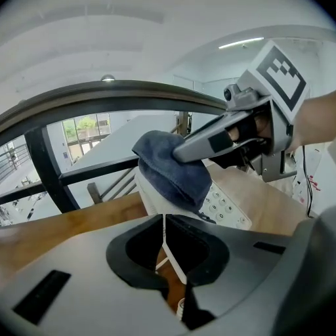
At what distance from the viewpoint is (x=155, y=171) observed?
148 mm

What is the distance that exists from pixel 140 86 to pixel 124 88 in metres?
0.043

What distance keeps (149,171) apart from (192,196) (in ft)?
0.242

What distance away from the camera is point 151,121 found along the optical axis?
201.9cm

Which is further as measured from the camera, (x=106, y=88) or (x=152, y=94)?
(x=152, y=94)

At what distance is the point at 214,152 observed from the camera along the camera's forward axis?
111mm

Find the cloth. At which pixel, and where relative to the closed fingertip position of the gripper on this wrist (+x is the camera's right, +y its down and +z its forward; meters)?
[173,172], offset (0.004, -0.047, 0.030)

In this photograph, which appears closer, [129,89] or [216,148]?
[216,148]

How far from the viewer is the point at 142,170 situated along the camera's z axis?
0.154 meters

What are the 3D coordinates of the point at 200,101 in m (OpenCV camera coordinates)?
(0.125, -0.253, 0.327)

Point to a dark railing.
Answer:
(52, 170)

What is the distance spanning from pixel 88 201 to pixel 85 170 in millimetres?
2413

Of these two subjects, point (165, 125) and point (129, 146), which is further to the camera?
point (165, 125)

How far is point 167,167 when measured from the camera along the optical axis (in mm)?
142

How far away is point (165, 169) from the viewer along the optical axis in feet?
0.466

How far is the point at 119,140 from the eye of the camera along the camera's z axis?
5.738 ft

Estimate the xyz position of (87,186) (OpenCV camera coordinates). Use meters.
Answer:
(-1.731, 0.393, 1.759)

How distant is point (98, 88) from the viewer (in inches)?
6.08

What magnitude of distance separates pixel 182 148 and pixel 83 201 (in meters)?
2.698
